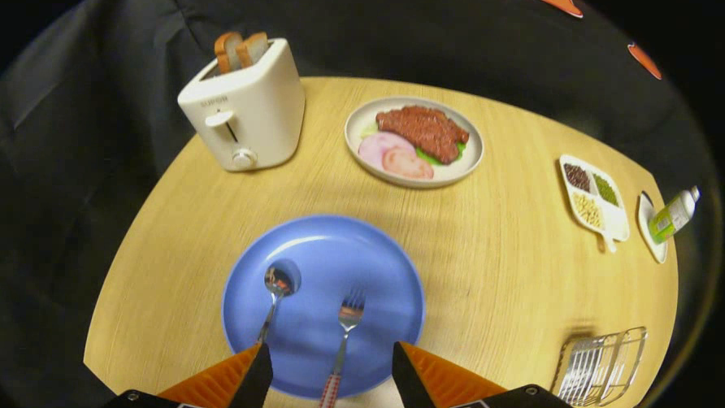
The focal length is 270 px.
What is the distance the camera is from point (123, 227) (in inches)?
22.64

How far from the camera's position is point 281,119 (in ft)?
1.05

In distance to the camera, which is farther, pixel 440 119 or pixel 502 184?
pixel 440 119

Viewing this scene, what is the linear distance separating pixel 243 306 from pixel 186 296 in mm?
96

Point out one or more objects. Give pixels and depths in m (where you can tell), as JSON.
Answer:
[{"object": "spoon", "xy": [275, 296], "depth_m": 0.248}, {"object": "round wooden table", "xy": [496, 279], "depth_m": 0.260}, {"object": "toaster", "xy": [244, 105], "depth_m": 0.267}, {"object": "fork", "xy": [337, 361], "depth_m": 0.203}, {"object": "blue plate", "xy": [325, 263], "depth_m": 0.272}, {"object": "wire cutlery holder", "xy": [601, 365]}]

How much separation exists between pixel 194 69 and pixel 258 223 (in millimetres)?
708

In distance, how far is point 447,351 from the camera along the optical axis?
21.6 centimetres

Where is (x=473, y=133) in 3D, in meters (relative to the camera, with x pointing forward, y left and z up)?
(0.380, -0.174, 0.130)

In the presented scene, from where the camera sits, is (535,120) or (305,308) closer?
(305,308)

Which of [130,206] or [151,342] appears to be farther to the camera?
[130,206]

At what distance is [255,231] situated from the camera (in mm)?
311

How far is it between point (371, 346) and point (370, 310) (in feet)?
0.13

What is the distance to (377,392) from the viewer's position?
0.19m

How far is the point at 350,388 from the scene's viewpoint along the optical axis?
0.580 feet

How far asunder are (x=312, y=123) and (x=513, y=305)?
0.43 m

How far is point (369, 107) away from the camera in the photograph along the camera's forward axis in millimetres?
422

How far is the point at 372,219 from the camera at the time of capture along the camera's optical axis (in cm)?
31.5

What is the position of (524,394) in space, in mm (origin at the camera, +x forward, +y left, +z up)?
(60, -66, -77)
